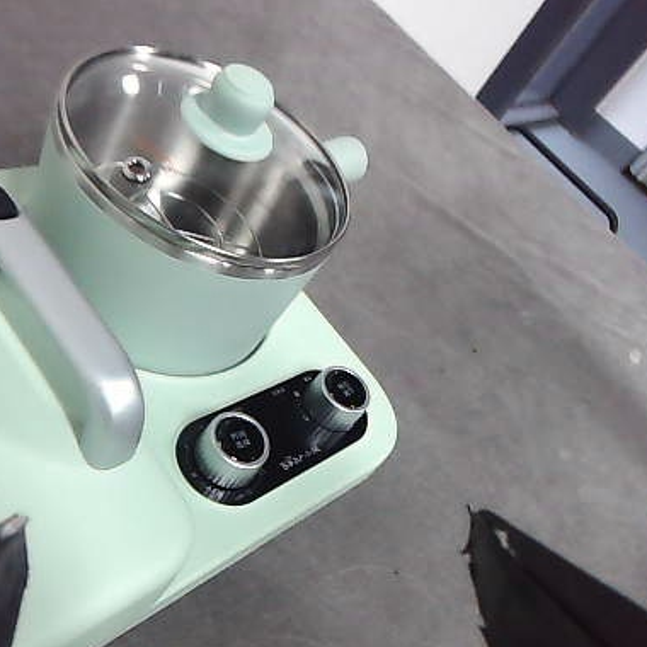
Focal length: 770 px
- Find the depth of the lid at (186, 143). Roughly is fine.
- approximately 0.37 metres
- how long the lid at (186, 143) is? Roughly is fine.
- approximately 0.15 metres
